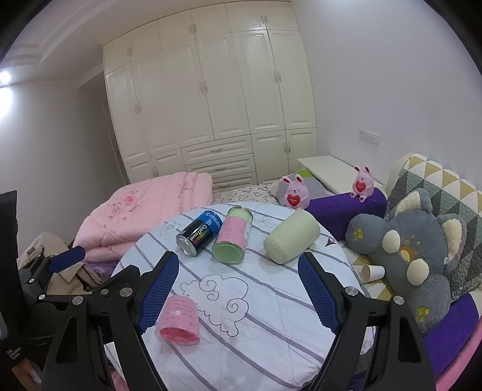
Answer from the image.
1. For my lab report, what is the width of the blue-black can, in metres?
0.062 m
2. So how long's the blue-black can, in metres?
0.122 m
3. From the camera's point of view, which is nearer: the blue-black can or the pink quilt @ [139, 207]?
the blue-black can
